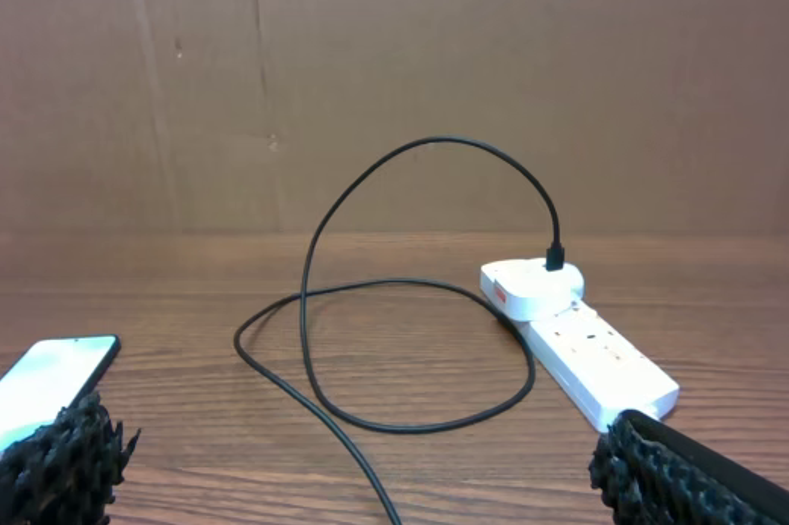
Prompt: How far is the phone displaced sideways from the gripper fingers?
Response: Left: 25.3 centimetres.

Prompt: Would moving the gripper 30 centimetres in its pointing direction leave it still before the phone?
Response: No.

